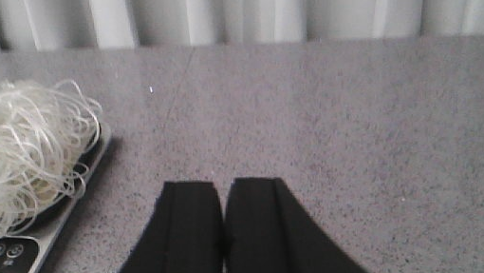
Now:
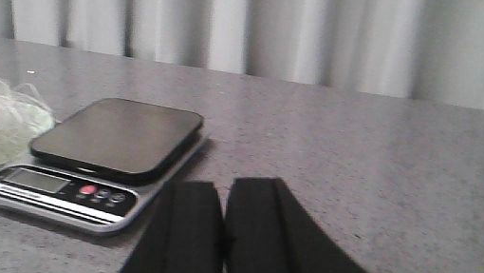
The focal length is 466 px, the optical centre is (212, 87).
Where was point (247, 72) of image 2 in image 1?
[145, 45]
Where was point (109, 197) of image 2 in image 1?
[5, 252]
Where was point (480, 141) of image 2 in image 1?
[379, 77]
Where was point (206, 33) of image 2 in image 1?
[92, 10]
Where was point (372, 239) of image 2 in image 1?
hidden
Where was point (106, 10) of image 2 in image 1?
out of view
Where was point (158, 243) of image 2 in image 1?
on the gripper
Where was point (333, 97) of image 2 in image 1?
[237, 56]
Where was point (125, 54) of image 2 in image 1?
[7, 49]
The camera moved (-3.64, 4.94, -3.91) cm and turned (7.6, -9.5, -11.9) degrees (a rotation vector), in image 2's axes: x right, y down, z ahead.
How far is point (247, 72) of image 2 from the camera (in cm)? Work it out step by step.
Same point in image 1: (145, 45)
Lens distortion: small
Without the rotation = (145, 45) rotated by (-7.6, 9.5, 11.9) degrees = (226, 102)
Parallax in y = 102 - 72 = 30 px
Pixels from centre = 102 - 87 = 15 px
Depth = (focal length × move down - pixels from centre × move ahead) / parallax = (466 × 4.94 - 15 × (-3.91)) / 30 = (2302.04 - (-58.65)) / 30 = 2360.69 / 30 = 78.7 cm
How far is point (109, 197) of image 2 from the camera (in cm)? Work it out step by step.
Same point in image 1: (5, 252)
Lens distortion: small
Without the rotation = (5, 252) rotated by (-7.6, 9.5, 11.9) degrees = (49, 273)
Parallax in y = 273 - 197 = 76 px
Pixels from centre = 273 - 87 = 186 px
Depth = (focal length × move down - pixels from centre × move ahead) / parallax = (466 × 4.94 - 186 × (-3.91)) / 76 = (2302.04 - (-727.26)) / 76 = 3029.3 / 76 = 39.9 cm
